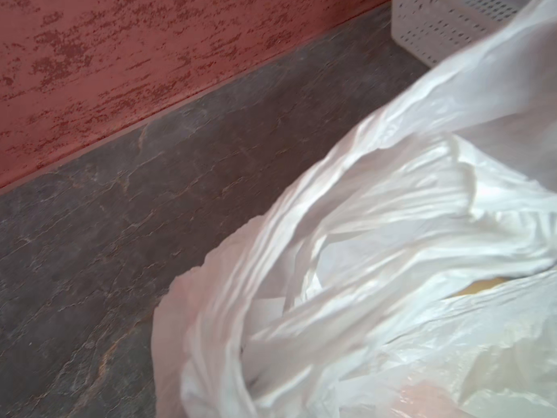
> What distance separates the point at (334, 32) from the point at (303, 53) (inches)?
2.7 in.
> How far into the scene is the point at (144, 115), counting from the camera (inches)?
15.6 in.
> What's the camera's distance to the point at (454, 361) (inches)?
6.1 in.
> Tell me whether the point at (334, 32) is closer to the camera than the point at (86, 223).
No.
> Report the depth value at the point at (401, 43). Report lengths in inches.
17.2 in.
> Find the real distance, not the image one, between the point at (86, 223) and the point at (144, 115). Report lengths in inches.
6.9 in.
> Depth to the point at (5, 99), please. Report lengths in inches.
11.4 in.
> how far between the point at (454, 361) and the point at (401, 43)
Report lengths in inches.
16.9 in.
